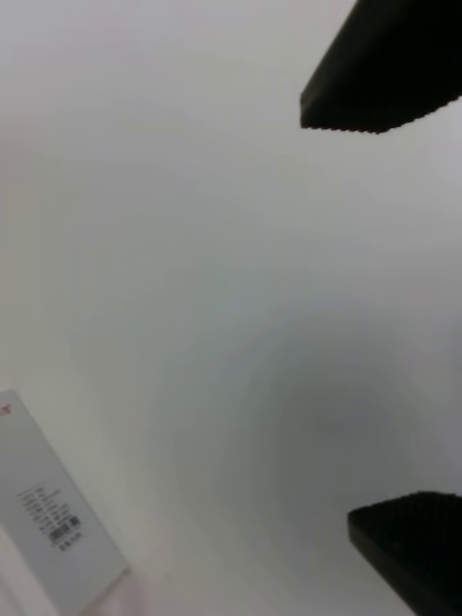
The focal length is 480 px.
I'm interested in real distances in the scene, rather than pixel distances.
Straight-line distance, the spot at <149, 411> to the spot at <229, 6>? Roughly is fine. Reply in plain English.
That's roughly 12 inches.
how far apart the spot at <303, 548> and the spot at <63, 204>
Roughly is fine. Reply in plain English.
Approximately 13 inches.
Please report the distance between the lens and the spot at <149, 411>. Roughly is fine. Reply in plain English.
The depth is 15 inches.
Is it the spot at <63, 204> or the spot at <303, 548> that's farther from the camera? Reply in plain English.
The spot at <63, 204> is deeper.
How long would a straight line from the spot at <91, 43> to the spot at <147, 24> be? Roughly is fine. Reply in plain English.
It's about 2 inches.
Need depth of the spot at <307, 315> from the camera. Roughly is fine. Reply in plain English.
Roughly 13 inches.
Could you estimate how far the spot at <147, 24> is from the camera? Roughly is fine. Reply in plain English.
15 inches from the camera.
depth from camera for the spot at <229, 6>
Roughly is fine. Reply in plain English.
It's roughly 14 inches from the lens.
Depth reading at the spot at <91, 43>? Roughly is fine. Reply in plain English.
The camera is 16 inches from the spot at <91, 43>.
